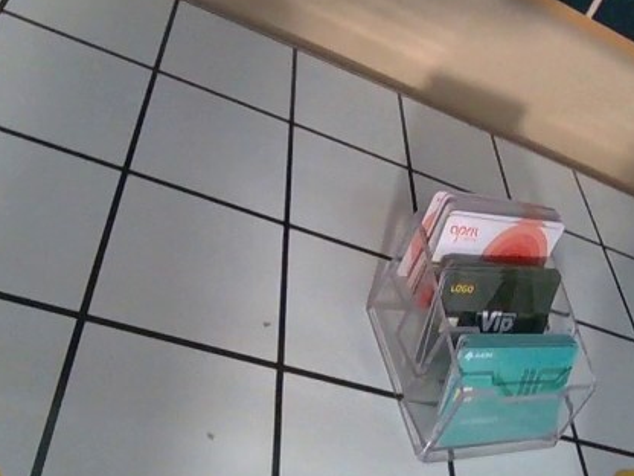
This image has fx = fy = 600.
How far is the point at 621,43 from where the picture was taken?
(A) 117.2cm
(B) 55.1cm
(B) 55.1cm

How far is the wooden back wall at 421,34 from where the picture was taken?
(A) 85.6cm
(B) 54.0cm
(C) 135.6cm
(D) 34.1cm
(B) 54.0cm

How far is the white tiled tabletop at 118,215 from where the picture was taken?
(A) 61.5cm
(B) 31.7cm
(B) 31.7cm

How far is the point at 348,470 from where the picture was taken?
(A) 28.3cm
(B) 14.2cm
(A) 28.3cm

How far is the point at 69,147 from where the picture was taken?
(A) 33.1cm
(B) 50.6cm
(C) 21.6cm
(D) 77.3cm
(A) 33.1cm

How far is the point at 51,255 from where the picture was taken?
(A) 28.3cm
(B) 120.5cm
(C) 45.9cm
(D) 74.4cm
(A) 28.3cm

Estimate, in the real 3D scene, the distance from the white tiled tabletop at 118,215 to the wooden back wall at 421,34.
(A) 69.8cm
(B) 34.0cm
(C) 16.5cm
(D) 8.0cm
(B) 34.0cm

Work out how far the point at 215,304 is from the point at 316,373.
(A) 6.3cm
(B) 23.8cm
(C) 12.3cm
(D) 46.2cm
(A) 6.3cm

